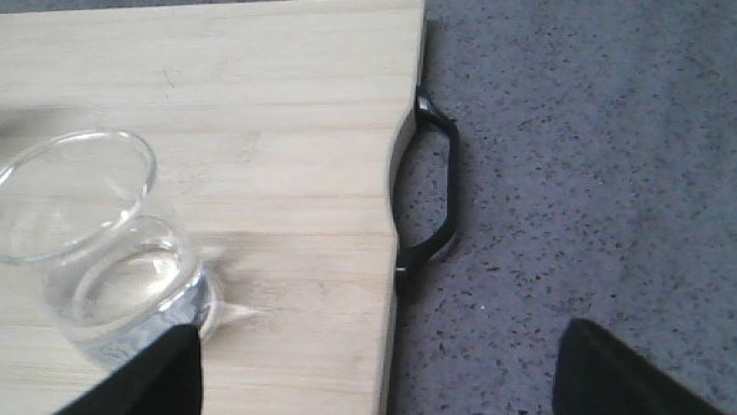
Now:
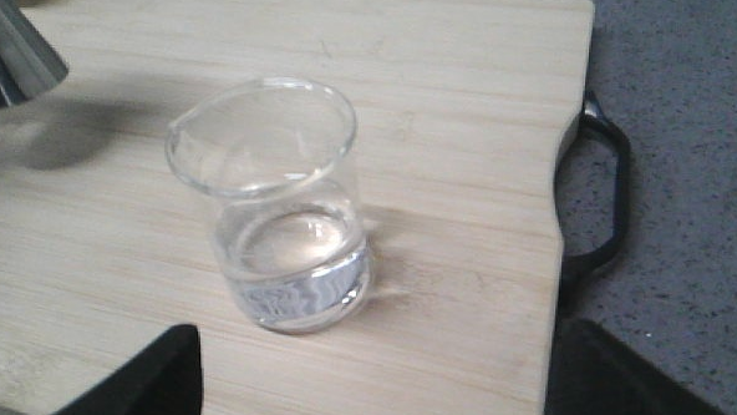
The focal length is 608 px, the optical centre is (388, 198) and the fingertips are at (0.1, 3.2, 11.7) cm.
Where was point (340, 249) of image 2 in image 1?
[175, 282]
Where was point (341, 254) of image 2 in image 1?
[177, 287]
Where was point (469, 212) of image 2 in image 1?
[312, 223]
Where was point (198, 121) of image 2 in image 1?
out of view
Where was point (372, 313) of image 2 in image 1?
[222, 338]
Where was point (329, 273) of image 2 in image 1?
[169, 308]
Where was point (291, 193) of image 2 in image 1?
[109, 240]
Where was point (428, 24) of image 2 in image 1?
[269, 39]
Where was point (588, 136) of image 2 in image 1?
[427, 128]
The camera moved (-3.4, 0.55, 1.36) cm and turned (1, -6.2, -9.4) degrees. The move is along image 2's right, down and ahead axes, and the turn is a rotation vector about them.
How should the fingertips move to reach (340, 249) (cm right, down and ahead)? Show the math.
Match in image 1: (175, 282)
Lens distortion: small
Corrected for the turn = (175, 282) rotated by (-1, 6.2, 9.4) degrees = (235, 260)
Parallax in x = 235 − 340 = -105 px
Pixels from centre = 235 − 388 = -153 px
Depth = (focal length × move right − pixels from centre × move ahead) ÷ parallax = (608 × (-3.4) − (-153) × 1.36) ÷ (-105) = (-2067.2 − (-208.08)) ÷ (-105) = -1859.12 ÷ (-105) = 17.7 cm
Right of the camera = (x − centre x) × depth ÷ focal length = (340 − 388) × 17.7 ÷ 608 = -1.4 cm
Down from the camera = (y − centre y) × depth ÷ focal length = (249 − 198) × 17.7 ÷ 608 = 1.5 cm
Offset = (right, down, depth) − fingertips = (-1.4, 1.5, 17.7) − (0.1, 3.2, 11.7) = (-1.5, -1.7, 6.0) cm
Between the fingers? no
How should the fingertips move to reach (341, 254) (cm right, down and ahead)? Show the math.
Match in image 1: (177, 287)
Lens distortion: small
Corrected for the turn = (177, 287) rotated by (-1, 6.2, 9.4) degrees = (236, 265)
Parallax in x = 236 − 341 = -105 px
Pixels from centre = 236 − 388 = -152 px
Depth = (focal length × move right − pixels from centre × move ahead) ÷ parallax = (608 × (-3.4) − (-152) × 1.36) ÷ (-105) = (-2067.2 − (-206.72)) ÷ (-105) = -1860.48 ÷ (-105) = 17.7 cm
Right of the camera = (x − centre x) × depth ÷ focal length = (341 − 388) × 17.7 ÷ 608 = -1.4 cm
Down from the camera = (y − centre y) × depth ÷ focal length = (254 − 198) × 17.7 ÷ 608 = 1.6 cm
Offset = (right, down, depth) − fingertips = (-1.4, 1.6, 17.7) − (0.1, 3.2, 11.7) = (-1.5, -1.6, 6.0) cm
Between the fingers? no
